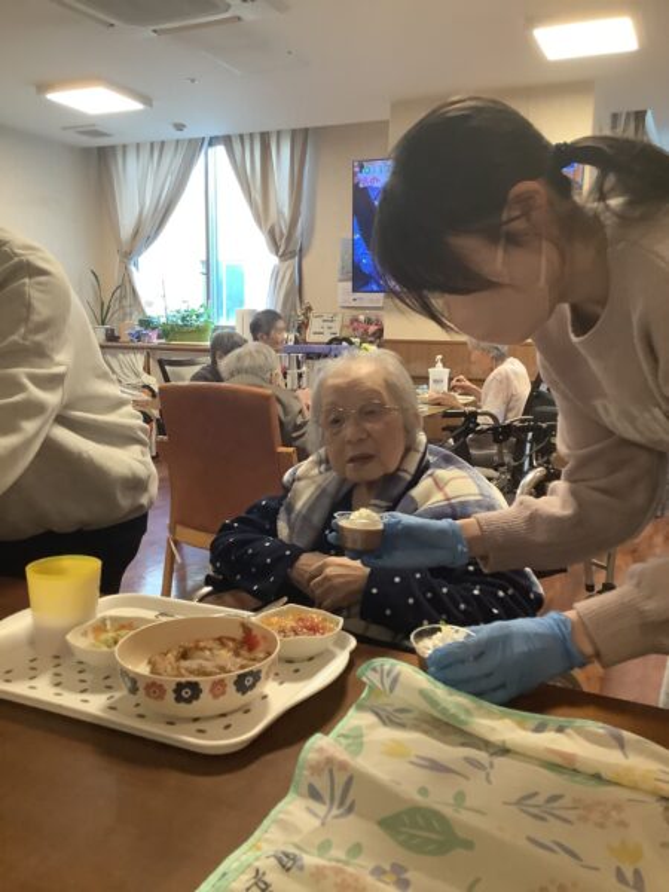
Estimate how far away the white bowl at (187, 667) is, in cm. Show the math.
Edge pixels: (116, 660), (278, 660)
True span: about 15.5 cm
Apparent span = 278 - 116 = 162 px
Focal length: about 800 px
Distance from the camera = focal length * true span / apparent span = 800 * 15.5 / 162 = 76.5 cm
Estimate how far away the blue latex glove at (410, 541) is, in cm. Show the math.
Edge pixels: (335, 541), (466, 540)
True span: about 16.0 cm
Apparent span = sqrt((466 - 335)^2 + (541 - 540)^2) = 131 px
Distance from the camera = focal length * true span / apparent span = 800 * 16.0 / 131 = 97.7 cm
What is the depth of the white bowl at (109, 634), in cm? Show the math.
Edge pixels: (132, 608), (82, 663)
True span: about 7.8 cm
Apparent span = sqrt((132 - 82)^2 + (663 - 608)^2) = 74 px
Distance from the camera = focal length * true span / apparent span = 800 * 7.8 / 74 = 84.3 cm
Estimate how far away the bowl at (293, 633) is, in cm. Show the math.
Edge pixels: (255, 618), (342, 618)
True span: about 9.4 cm
Apparent span = 342 - 255 = 87 px
Distance from the camera = focal length * true span / apparent span = 800 * 9.4 / 87 = 86.4 cm
